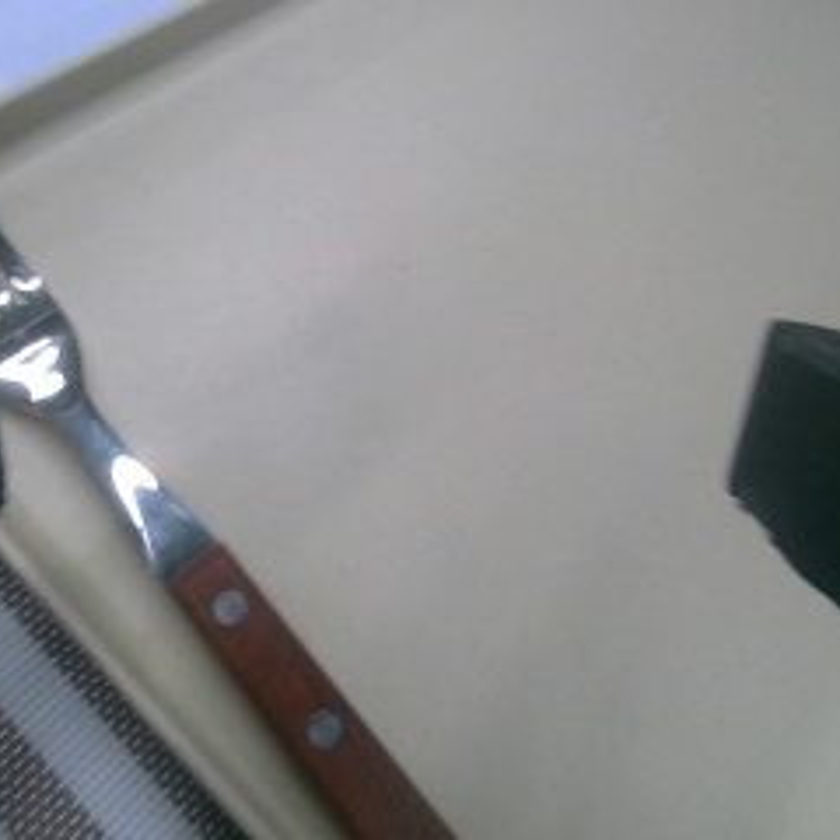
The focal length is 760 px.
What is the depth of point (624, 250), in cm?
20.4
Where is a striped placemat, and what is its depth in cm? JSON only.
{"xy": [12, 750], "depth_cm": 13.3}
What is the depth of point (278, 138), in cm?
18.8
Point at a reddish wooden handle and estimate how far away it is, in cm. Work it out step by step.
Location: (372, 796)
Edge pixels: (278, 732), (335, 687)
Apparent size = sqrt((335 - 278)**2 + (732 - 687)**2) = 73 px
True size ~ 1.3 cm
Distance from the camera = focal length * true size / apparent size = 760 * 1.3 / 73 = 13.5 cm
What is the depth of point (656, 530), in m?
0.175
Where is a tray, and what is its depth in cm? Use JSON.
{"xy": [425, 236], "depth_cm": 18.8}
